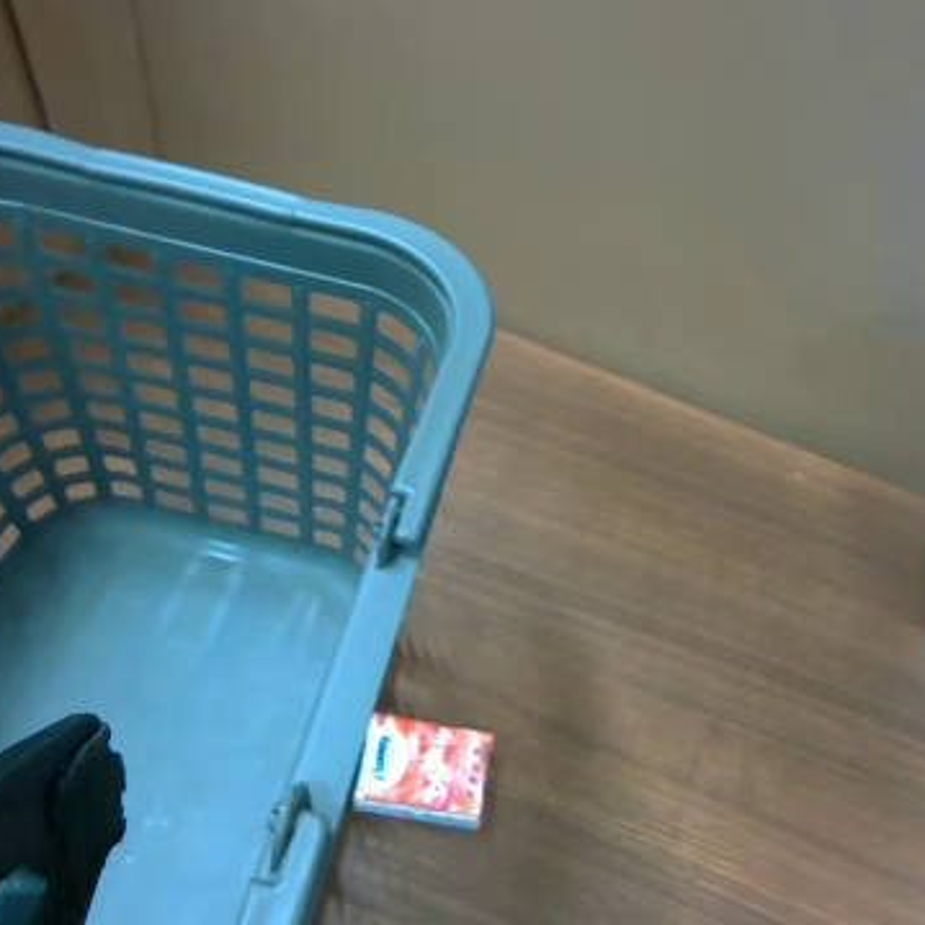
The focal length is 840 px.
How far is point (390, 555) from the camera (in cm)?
27.6
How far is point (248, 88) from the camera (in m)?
0.702
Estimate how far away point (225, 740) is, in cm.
48.0
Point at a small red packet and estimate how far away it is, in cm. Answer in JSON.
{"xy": [421, 781], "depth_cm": 47.5}
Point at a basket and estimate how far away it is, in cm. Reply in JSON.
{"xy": [101, 367], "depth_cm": 45.8}
